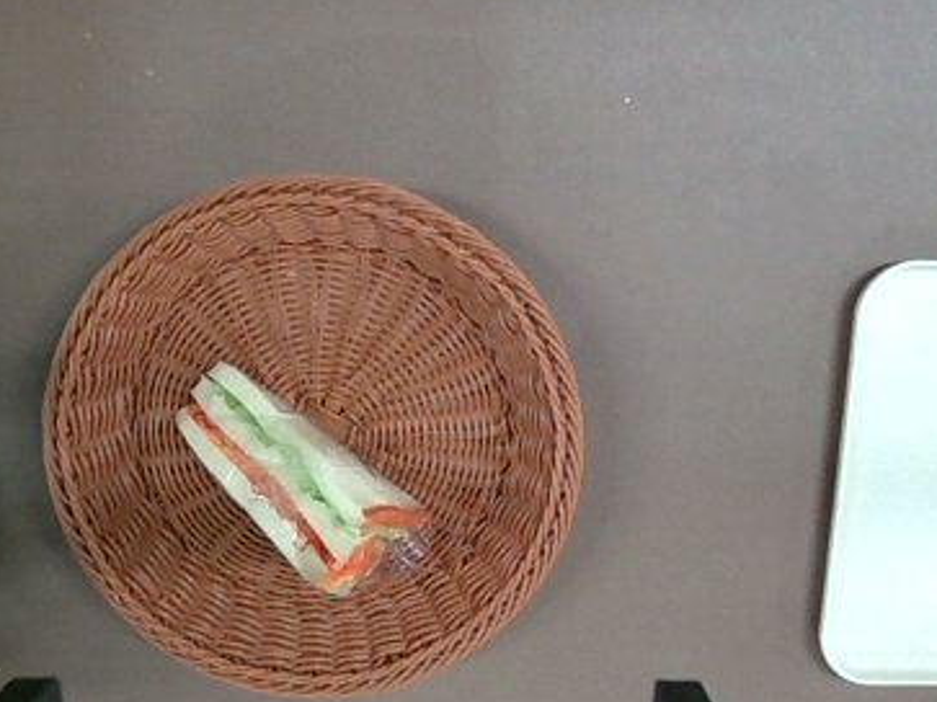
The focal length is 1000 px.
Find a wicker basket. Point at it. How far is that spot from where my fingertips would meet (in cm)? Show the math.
Where the fingertips would meet: pixel (366, 695), depth ~ 16.3 cm
Wicker basket: pixel (344, 290), depth ~ 56.6 cm
Forward = object depth - fingertip depth = 56.6 - 16.3 = 40.3 cm
Right of the fingertips ~ -4.2 cm
Down from the fingertips ~ -10.0 cm
Total distance = sqrt(forward**2 + right**2 + down**2) = sqrt(40.3**2 + (-4.2)**2 + (-10.0)**2) = 41.7 cm
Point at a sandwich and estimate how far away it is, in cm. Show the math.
Location: (326, 509)
Opposite edges: (262, 529), (330, 438)
Size in the image = sqrt((330 - 262)**2 + (529 - 438)**2) = 114 px
Real size ~ 5.8 cm
Depth = focal length * real size / size in the image = 1000 * 5.8 / 114 = 50.9 cm
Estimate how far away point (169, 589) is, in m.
0.58
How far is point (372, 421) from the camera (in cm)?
58.0
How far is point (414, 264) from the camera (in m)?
0.56
